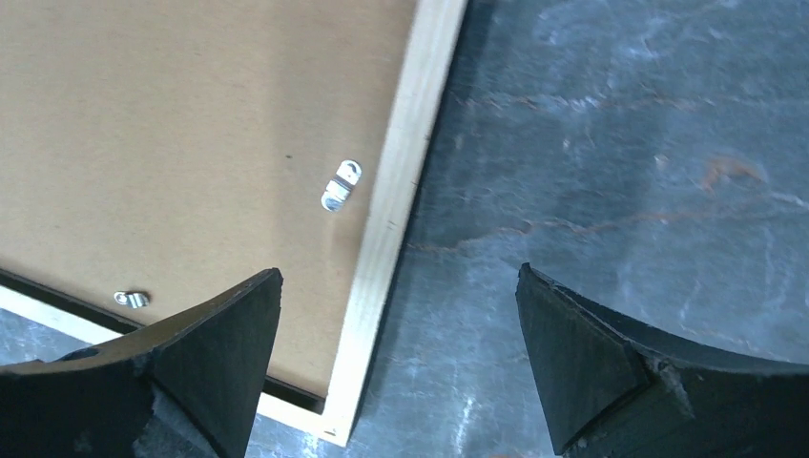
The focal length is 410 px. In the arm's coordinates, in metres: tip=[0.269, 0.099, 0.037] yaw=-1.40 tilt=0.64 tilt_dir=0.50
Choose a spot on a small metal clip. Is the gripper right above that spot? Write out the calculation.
Small metal clip: at (341, 185)
Spot straight below the gripper: (415, 248)
Offset right in the picture ≈ -0.031 m
Offset up in the picture ≈ 0.028 m
Picture right, in the arm's axes = (cos(yaw), sin(yaw)) = (cos(-1.40), sin(-1.40)) = (0.170, -0.985)
Picture up, in the arm's axes = (-sin(yaw), cos(yaw)) = (0.985, 0.170)
Move = offset right * picture right + offset up * picture up = -0.031 * (0.170, -0.985) + 0.028 * (0.985, 0.170) = (0.022, 0.035) m
Target = tip + move = (0.269, 0.099) + (0.022, 0.035) = (0.291, 0.134) m
Distance to move = sqrt(0.022^2 + 0.035^2) = 0.041 m
Lined up (within 0.02 m)? 0.041 >= 0.02, so no
